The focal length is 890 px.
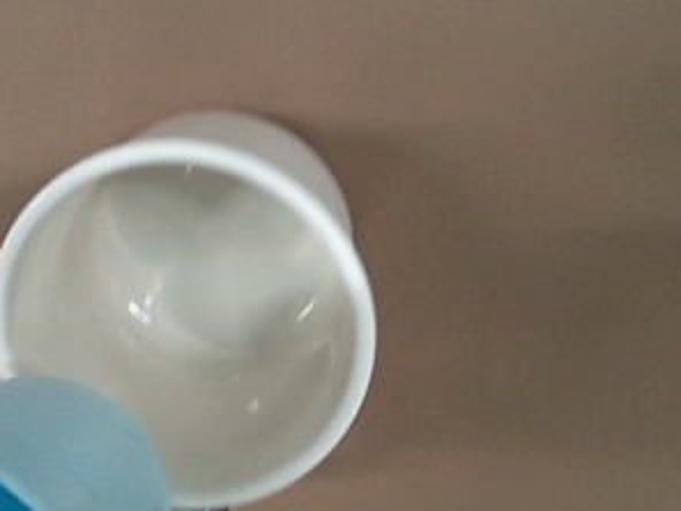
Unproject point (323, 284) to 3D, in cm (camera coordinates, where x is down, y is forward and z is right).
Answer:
(0.9, 28.6, -0.6)

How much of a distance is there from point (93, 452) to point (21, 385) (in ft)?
0.084

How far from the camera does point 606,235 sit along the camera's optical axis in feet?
0.952

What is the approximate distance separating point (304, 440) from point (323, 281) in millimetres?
79

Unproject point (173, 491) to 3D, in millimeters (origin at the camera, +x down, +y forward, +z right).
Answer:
(58, 215, -41)

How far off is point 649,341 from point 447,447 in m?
0.073

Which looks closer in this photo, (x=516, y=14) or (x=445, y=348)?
(x=516, y=14)

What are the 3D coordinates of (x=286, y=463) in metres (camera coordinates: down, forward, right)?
(0.050, 0.214, -0.013)

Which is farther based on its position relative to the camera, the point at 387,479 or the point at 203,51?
the point at 387,479

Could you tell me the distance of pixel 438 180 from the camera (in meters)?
0.285

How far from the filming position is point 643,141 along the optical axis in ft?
0.925

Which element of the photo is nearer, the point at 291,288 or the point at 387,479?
the point at 291,288

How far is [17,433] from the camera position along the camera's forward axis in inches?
5.11

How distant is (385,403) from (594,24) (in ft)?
0.446

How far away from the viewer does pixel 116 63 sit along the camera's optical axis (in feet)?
0.901

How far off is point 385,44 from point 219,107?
0.054 m

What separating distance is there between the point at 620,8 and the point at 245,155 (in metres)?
0.132

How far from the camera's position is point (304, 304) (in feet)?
0.951

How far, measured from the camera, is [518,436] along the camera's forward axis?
1.017ft

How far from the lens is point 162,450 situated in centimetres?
23.4

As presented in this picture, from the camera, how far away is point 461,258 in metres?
0.292
